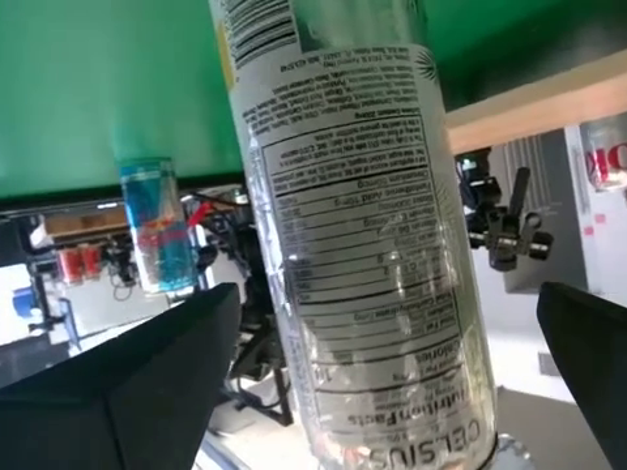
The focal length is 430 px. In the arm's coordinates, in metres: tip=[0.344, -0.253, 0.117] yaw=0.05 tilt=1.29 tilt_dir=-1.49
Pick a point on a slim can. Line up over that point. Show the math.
Slim can: at (349, 261)
Where the gripper would land: (375, 56)
Offset right in the image ≈ -0.012 m
Offset up in the image ≈ 0.010 m, ignoring height (the point only appears below the landing spot because of the viewpoint)
Image right, in the arm's axes = (cos(yaw), sin(yaw)) = (cos(0.05), sin(0.05)) = (0.999, 0.050)
Image up, in the arm's axes = (-sin(yaw), cos(yaw)) = (-0.050, 0.999)
Move = offset right × image right + offset up × image up = -0.012 × (0.999, 0.050) + 0.010 × (-0.050, 0.999) = (-0.012, 0.009) m
Target = tip + move = (0.344, -0.253) + (-0.012, 0.009) = (0.332, -0.244) m
Distance to move = √((-0.012)² + 0.009²) = 0.015 m
Lined up already (within 0.02 m)? 0.015 < 0.02, so yes
